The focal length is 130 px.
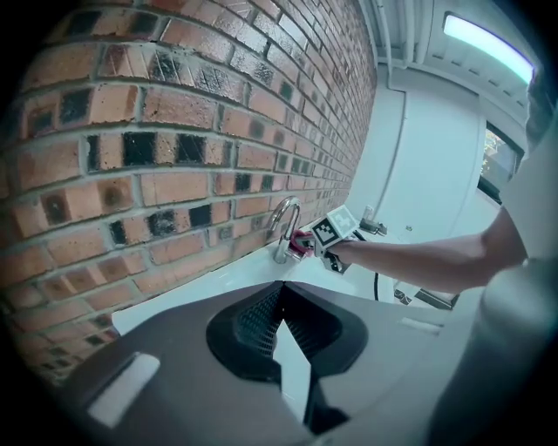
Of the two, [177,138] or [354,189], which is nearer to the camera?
[177,138]

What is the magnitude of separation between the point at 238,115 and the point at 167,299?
15.93 inches

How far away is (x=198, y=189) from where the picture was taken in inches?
8.16

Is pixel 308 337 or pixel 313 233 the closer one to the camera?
pixel 308 337

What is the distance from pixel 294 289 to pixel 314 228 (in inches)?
8.82

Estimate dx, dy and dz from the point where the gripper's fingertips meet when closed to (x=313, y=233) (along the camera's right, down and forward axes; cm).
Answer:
(7.0, -2.3, 19.9)

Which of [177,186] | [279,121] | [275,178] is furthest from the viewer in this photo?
[275,178]

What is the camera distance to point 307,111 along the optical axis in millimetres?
324

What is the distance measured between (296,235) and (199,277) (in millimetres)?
303

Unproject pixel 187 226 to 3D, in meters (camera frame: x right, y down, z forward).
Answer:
(-0.175, 0.009, 0.217)

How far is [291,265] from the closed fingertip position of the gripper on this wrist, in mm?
378

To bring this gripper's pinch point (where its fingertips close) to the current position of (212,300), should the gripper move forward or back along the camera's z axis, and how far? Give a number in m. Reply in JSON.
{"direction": "back", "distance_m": 0.038}

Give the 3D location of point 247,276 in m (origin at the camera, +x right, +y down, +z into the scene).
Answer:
(-0.098, 0.161, 0.359)

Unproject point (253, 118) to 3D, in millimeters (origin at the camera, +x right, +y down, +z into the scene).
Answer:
(-55, -206, 219)

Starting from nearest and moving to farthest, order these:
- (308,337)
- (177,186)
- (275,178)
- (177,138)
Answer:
1. (308,337)
2. (177,138)
3. (177,186)
4. (275,178)

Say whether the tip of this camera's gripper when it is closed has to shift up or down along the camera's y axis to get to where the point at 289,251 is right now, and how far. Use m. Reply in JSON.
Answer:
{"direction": "down", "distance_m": 0.047}

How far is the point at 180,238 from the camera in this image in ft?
0.697

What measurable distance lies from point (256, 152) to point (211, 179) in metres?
0.117

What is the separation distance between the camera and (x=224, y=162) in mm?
223

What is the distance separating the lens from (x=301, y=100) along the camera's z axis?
0.929 ft

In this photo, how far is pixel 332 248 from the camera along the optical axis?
305 mm

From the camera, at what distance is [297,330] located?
0.272ft

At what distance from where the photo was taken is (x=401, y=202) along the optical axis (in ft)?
3.680

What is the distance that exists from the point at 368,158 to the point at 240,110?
5.137ft

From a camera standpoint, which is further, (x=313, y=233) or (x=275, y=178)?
(x=275, y=178)

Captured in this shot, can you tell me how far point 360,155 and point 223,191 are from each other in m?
1.529

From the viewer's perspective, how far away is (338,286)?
0.460 m
